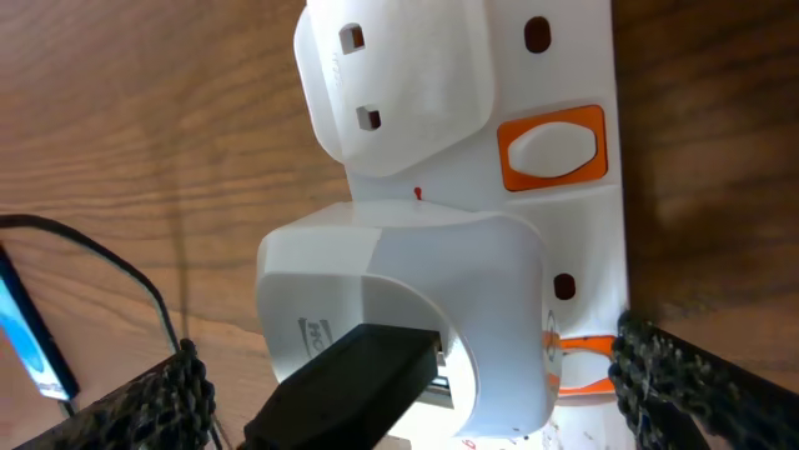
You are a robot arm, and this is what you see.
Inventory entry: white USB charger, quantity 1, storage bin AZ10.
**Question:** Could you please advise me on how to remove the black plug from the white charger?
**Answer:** Please grip the black plug by its body and pull it straight out without twisting, keeping the charger steady.

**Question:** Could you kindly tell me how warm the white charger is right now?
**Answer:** I'm sorry, but I can't tell how warm the charger is from a photo.

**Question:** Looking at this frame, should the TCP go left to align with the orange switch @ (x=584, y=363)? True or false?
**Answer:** false

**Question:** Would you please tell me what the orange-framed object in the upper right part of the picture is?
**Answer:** It appears to be a rocker switch with a white button, set in an orange frame.

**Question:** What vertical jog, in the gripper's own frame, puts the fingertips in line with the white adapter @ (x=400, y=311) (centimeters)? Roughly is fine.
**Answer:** up by 3 centimeters

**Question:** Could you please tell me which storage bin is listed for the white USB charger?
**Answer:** The white USB charger is listed in storage bin AZ10.

